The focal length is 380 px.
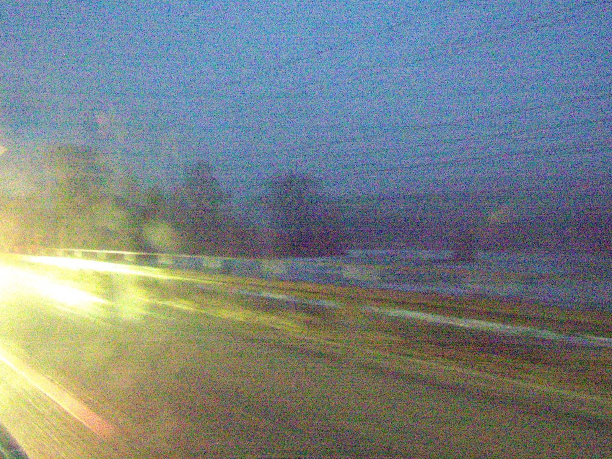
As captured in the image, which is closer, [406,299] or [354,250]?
[354,250]

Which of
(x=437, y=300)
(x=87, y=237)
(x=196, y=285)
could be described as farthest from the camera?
(x=87, y=237)

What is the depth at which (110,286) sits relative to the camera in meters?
11.7

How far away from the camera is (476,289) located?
24.4m

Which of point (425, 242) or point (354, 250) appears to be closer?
point (425, 242)

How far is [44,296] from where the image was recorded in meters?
9.79

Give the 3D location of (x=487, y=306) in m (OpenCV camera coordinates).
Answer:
(8.90, 3.66, 19.26)

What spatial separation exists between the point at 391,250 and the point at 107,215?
7002cm

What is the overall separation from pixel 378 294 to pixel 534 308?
7780 millimetres

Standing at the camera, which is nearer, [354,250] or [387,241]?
[387,241]

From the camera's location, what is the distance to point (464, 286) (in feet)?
86.0

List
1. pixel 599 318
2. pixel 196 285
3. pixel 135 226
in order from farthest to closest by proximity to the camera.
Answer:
pixel 135 226
pixel 599 318
pixel 196 285

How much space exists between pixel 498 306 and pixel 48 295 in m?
18.6

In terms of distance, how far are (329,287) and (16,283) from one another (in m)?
17.1

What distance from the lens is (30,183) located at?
73197 mm

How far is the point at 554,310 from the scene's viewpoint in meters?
17.7

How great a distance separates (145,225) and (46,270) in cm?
6220

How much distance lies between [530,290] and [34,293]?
25.2 metres

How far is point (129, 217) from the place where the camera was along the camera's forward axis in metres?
70.9

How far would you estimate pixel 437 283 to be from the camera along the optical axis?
91.0 ft

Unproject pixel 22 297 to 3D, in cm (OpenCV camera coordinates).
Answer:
(-721, 168, 936)

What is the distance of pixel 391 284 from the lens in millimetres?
26703

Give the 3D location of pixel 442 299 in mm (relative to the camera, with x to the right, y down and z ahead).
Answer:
(7258, 3623, 20708)
